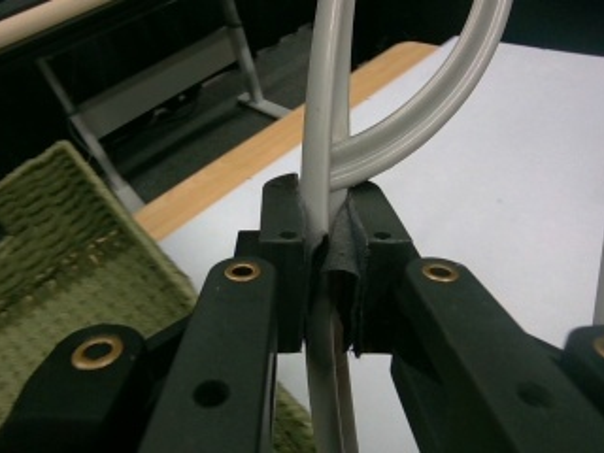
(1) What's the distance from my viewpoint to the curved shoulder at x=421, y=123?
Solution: approximately 10.3 centimetres
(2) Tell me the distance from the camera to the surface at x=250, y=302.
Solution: approximately 7.0 centimetres
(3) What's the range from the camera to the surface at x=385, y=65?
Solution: approximately 63.7 centimetres
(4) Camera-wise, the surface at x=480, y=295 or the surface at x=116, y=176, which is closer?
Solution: the surface at x=480, y=295
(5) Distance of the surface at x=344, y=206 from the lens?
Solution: approximately 10.7 centimetres
